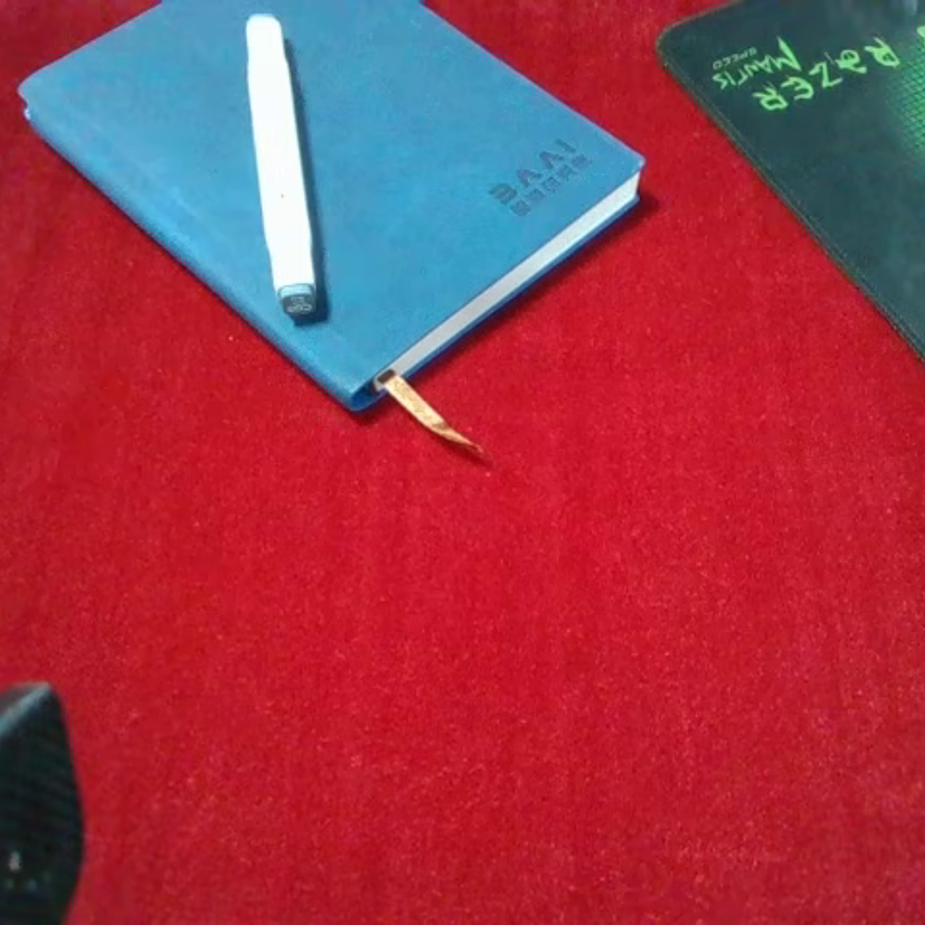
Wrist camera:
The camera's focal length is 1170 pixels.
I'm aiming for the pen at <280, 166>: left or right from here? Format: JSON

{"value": "left"}

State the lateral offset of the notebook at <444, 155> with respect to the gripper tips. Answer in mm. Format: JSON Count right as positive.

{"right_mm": -28}

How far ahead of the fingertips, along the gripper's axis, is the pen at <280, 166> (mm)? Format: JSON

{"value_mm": 348}

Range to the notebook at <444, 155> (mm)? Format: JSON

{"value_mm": 457}

